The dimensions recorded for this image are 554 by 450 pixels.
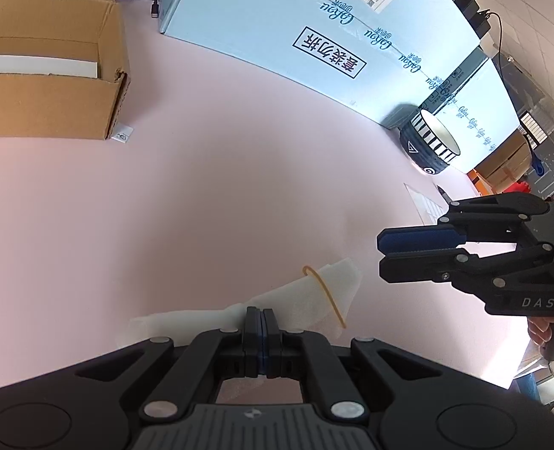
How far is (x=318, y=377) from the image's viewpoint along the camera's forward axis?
7.4 centimetres

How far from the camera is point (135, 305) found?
0.443 ft

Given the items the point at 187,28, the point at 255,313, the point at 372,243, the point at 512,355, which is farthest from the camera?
the point at 512,355

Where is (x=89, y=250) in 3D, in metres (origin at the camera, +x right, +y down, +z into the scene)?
(-0.091, 0.012, 0.136)

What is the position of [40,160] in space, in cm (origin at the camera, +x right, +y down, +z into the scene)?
(-13.6, -4.0, 14.5)

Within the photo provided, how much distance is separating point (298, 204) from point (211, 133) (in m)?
0.092

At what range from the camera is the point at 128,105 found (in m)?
0.216

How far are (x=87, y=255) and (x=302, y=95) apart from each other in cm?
38.2

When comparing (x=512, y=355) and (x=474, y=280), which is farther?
(x=512, y=355)

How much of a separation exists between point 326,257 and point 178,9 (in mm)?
330

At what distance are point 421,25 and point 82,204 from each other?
0.525m

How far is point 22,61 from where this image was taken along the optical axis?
165 millimetres

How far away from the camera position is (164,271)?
15.5 centimetres

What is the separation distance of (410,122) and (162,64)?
445 mm

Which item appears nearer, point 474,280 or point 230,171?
point 474,280

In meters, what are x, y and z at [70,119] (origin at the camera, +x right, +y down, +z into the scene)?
(-0.122, -0.066, 0.154)

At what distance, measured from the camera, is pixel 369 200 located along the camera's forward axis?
13.52 inches

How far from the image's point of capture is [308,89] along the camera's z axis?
1.524 ft

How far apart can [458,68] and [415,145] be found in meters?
0.235

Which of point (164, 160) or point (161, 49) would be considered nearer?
point (164, 160)

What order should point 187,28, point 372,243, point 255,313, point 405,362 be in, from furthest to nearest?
point 187,28 > point 372,243 > point 255,313 > point 405,362

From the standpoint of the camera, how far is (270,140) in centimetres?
29.8

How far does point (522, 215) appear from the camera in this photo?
6.94 inches
